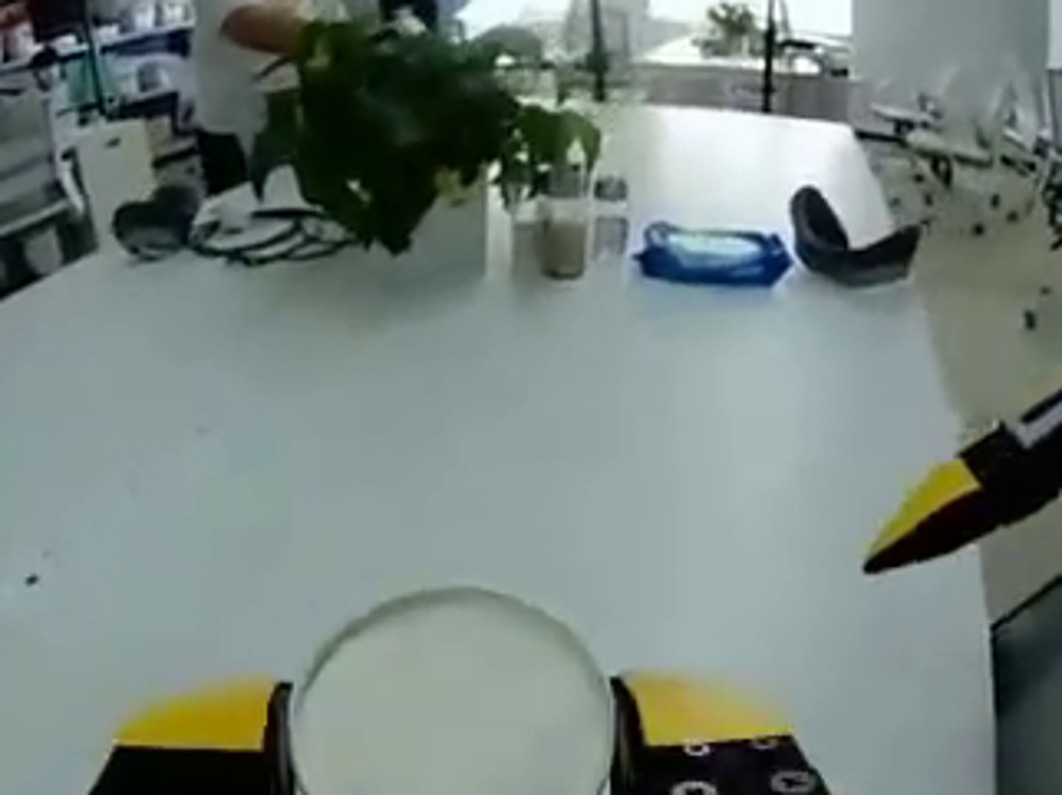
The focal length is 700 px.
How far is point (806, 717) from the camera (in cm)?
28.7
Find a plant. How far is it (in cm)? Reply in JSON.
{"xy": [400, 123], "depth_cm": 66.6}
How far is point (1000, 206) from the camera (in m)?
3.19
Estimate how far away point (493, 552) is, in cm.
42.7
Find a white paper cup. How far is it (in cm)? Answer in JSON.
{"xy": [450, 720], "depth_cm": 9.5}
